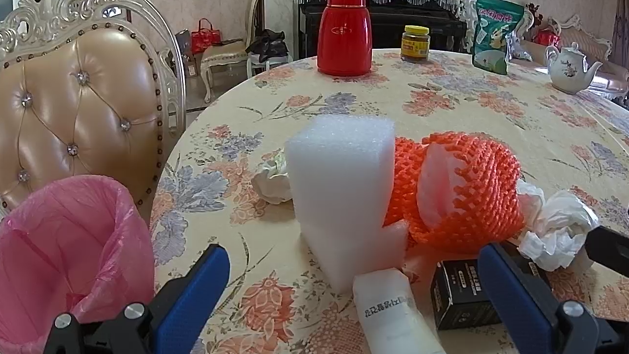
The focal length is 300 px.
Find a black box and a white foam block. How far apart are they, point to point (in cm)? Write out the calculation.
Black box: at (459, 298), depth ≈ 17.0 cm
White foam block: at (340, 159), depth ≈ 17.4 cm
Difference across the image ≈ 11.6 cm
Depth difference = 17.4 - 17.0 = 0.4 cm
Distance = √(difference across the image² + depth difference²) = √(11.6² + 0.4²) = 11.6 cm
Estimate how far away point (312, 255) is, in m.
0.249
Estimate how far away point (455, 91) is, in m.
0.653
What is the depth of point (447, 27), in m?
2.479
